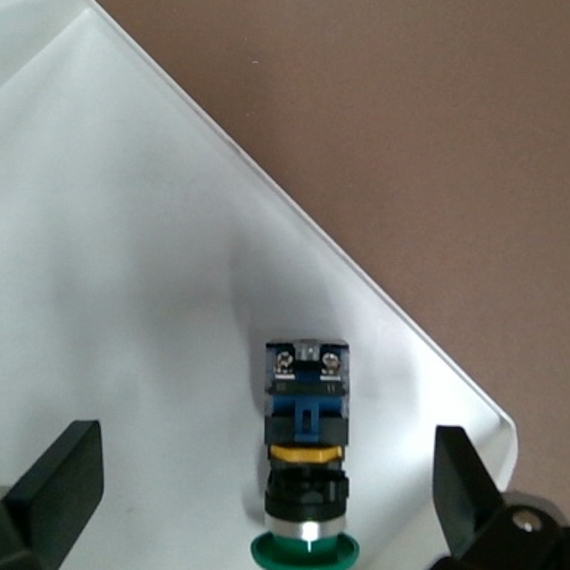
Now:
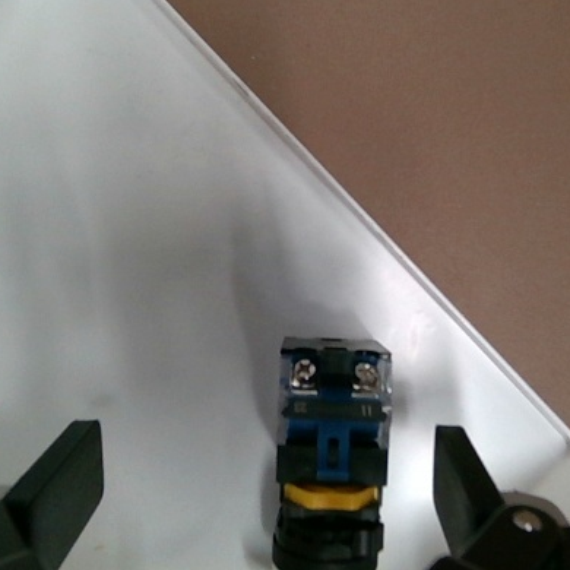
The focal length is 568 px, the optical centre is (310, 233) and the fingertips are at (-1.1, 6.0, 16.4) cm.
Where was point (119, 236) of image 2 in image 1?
[138, 265]
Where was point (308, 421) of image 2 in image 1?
[288, 397]
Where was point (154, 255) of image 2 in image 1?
[167, 279]
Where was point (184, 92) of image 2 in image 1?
[191, 151]
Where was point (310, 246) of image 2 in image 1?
[292, 268]
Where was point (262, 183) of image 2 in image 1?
[253, 220]
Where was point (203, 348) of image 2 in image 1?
[208, 349]
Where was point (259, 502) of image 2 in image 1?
[255, 467]
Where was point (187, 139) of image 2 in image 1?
[193, 187]
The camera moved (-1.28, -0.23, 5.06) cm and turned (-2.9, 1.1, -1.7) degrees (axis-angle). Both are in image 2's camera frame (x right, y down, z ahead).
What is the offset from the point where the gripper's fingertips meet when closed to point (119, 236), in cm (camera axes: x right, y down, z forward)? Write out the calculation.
Match in image 1: (138, 265)
Lens distortion: small, but the parallax is too slight for a reliable depth
Depth by eye ≈ 18.2 cm
Right of the camera = (x − centre x) × depth ÷ focal length = (119 − 310) × 18.2 ÷ 568 = -6.1 cm
Down from the camera = (y − centre y) × depth ÷ focal length = (236 − 233) × 18.2 ÷ 568 = 0.1 cm
Offset = (right, down, depth) − fingertips = (-6.1, 0.1, 18.2) − (-1.1, 6.0, 16.4) = (-5.0, -5.9, 1.8) cm
Is that point where the fingertips would close? no
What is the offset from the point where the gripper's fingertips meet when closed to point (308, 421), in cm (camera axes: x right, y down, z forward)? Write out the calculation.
Match in image 1: (288, 397)
Lens distortion: small
Corrected for the turn = (288, 397) rotated by (2.9, -1.1, 1.7) degrees = (273, 366)
Disparity in y = 366 − 421 = -55 px
Pixels from centre = 366 − 233 = 133 px
Depth = (focal length × move down − pixels from centre × move ahead) ÷ disparity = (568 × (-0.23) − 133 × 5.06) ÷ (-55) = (-130.64 − 672.98) ÷ (-55) = -803.62 ÷ (-55) = 14.6 cm
Right of the camera = (x − centre x) × depth ÷ focal length = (308 − 310) × 14.6 ÷ 568 = -0.1 cm
Down from the camera = (y − centre y) × depth ÷ focal length = (421 − 233) × 14.6 ÷ 568 = 4.8 cm
Offset = (right, down, depth) − fingertips = (-0.1, 4.8, 14.6) − (-1.1, 6.0, 16.4) = (1.0, -1.2, -1.8) cm
Is that point where the fingertips would close? maybe
